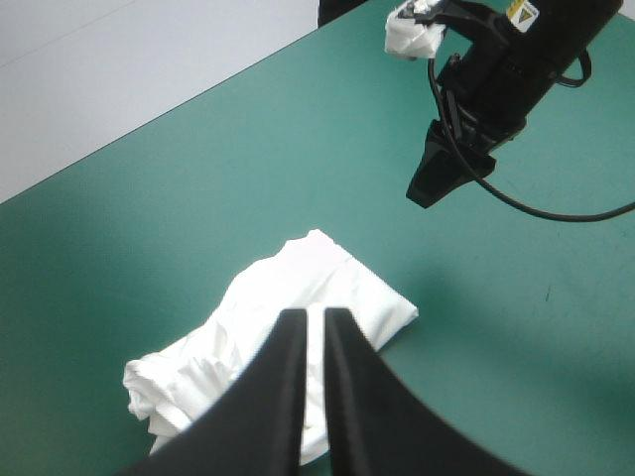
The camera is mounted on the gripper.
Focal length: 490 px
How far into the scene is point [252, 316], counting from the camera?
Point [252, 316] sits about 18.7 in away.
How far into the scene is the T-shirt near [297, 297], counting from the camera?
The T-shirt near [297, 297] sits about 19.4 in away.
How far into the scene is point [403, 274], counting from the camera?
Point [403, 274] sits about 20.8 in away.
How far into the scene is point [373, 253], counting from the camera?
Point [373, 253] sits about 21.5 in away.
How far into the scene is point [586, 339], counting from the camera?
Point [586, 339] sits about 18.6 in away.
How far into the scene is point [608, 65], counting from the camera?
Point [608, 65] sits about 26.4 in away.
